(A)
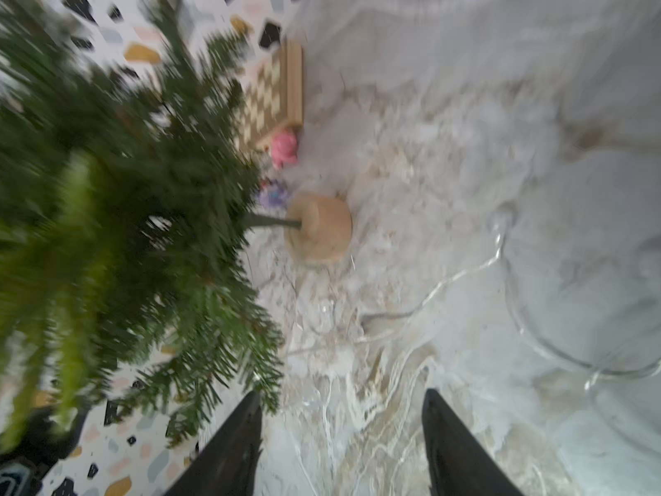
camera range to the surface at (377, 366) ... 11 inches
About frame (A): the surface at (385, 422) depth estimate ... 10 inches
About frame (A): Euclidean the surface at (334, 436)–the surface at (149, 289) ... 10 inches
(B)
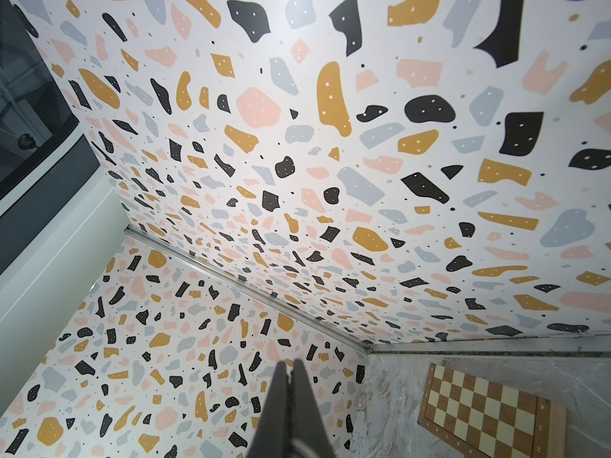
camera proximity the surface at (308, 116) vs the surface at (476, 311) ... the surface at (308, 116)
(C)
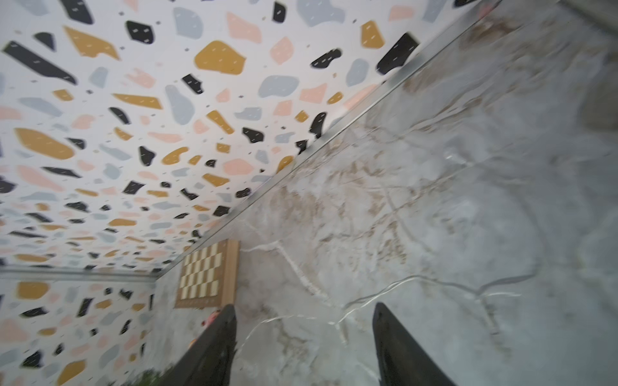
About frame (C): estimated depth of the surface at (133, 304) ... 31 inches
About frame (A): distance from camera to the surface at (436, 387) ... 9 inches
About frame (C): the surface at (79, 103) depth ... 12 inches
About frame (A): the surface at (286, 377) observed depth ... 16 inches
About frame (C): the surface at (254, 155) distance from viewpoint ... 17 inches
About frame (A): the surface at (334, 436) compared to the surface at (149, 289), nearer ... the surface at (149, 289)
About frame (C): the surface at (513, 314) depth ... 6 inches
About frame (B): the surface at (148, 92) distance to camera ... 14 inches
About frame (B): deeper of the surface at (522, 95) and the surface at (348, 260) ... the surface at (348, 260)
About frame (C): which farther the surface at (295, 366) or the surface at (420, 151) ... the surface at (295, 366)
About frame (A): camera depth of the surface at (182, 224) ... 7 inches
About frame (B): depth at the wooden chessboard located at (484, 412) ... 18 inches
